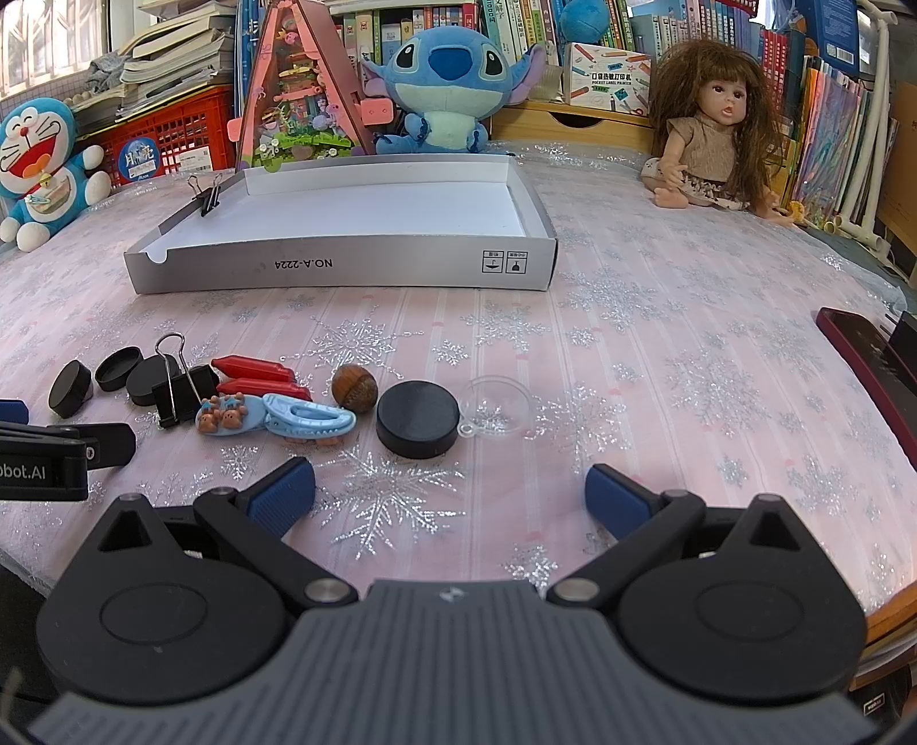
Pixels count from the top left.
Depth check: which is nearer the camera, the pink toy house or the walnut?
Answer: walnut
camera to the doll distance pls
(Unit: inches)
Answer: 16.0
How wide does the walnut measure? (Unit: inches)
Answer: 0.8
